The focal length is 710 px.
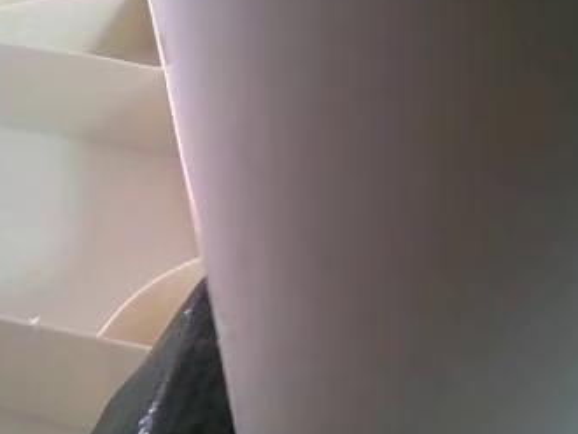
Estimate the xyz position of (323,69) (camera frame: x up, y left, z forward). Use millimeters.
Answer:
(11, -3, 51)

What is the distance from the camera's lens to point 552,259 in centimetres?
5.2

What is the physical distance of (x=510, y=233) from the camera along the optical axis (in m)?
0.051

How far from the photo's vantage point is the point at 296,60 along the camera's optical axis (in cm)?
5.2

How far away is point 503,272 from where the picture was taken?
0.053 meters

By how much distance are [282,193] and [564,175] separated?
2.2 centimetres

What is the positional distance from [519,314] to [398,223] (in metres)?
0.012

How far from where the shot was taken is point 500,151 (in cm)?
4.8

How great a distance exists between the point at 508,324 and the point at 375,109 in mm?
20

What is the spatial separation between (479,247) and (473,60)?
0.047ft

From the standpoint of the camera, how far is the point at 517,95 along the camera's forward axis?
4.6 cm

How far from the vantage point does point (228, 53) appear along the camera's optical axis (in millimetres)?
57

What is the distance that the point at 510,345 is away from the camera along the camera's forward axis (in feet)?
0.183

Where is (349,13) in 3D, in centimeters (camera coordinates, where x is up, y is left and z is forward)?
(1.4, -0.4, 4.8)

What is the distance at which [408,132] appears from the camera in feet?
0.164

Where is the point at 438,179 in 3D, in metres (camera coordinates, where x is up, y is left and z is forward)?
(0.003, -0.011, 0.051)
